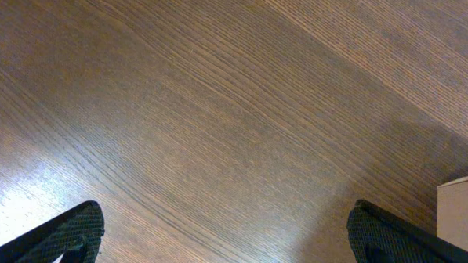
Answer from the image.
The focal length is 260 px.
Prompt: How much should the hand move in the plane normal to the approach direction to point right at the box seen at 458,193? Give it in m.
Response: 0.220 m to the right, then 0.096 m down

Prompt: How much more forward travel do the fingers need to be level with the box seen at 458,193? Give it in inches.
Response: About 4.6 in

